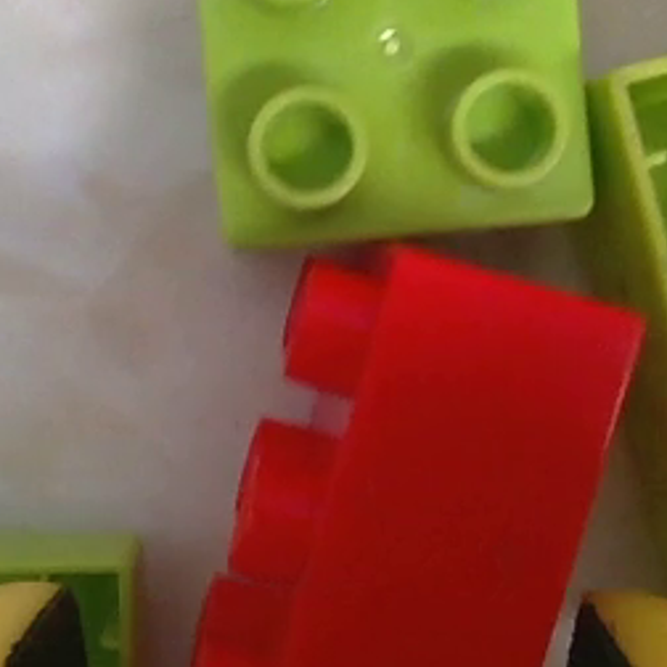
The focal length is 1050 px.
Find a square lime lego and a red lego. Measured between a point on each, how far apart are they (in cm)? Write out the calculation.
Square lime lego: pixel (390, 22), depth ≈ 8.5 cm
Red lego: pixel (382, 607), depth ≈ 7.5 cm
Offset in the image plane ≈ 4.4 cm
Depth offset = 8.5 - 7.5 = 1.0 cm
Distance = √(offset in the image plane² + depth offset²) = √(4.4² + 1.0²) = 4.5 cm
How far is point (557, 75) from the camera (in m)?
0.09
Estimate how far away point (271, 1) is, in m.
0.08
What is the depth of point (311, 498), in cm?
7.7
